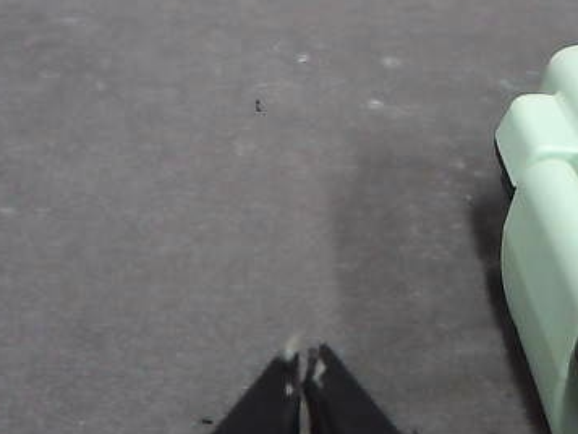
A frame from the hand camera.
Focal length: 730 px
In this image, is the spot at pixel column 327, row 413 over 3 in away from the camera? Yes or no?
yes
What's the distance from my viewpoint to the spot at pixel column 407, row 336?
about 29.9 cm
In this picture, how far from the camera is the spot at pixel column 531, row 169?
about 27.0 cm
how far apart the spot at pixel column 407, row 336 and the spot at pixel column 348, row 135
about 16.6 cm
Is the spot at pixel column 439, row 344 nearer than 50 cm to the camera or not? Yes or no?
yes
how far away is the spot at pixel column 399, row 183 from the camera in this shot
about 39.4 cm
